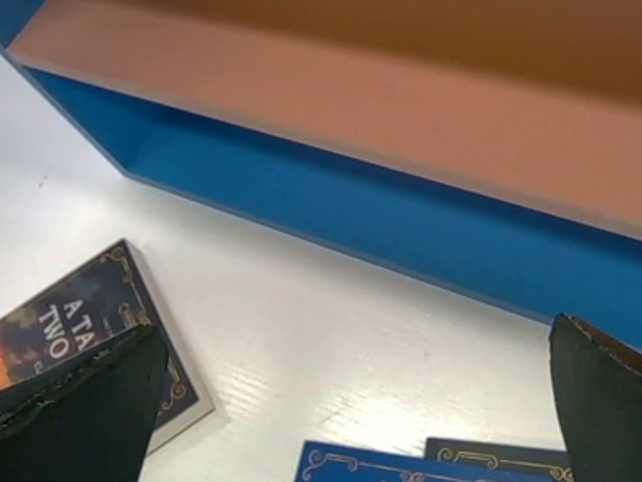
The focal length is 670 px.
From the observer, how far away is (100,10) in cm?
40.5

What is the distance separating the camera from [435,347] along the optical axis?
1.296 feet

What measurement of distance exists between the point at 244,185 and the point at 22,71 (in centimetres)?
15.7

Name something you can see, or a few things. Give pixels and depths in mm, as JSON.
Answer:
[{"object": "table", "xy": [293, 349], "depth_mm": 423}, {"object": "shelf", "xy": [392, 220], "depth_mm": 436}]

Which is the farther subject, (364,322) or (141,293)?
(141,293)

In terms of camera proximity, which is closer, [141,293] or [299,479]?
[299,479]

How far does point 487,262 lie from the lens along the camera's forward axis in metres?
0.40

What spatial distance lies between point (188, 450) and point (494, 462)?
0.611 ft

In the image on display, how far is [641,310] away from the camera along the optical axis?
35.7 centimetres

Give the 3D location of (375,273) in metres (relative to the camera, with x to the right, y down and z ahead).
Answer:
(0.036, 0.021, 0.431)

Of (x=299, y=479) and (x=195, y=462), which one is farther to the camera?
(x=195, y=462)

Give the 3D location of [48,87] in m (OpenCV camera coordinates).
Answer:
(-0.174, -0.098, 0.442)

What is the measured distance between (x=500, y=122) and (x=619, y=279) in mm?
144

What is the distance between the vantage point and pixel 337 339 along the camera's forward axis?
417mm

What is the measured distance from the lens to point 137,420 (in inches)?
5.28

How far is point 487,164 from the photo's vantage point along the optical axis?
279 mm

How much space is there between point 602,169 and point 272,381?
241 millimetres

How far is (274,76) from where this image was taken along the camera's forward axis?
0.34 m
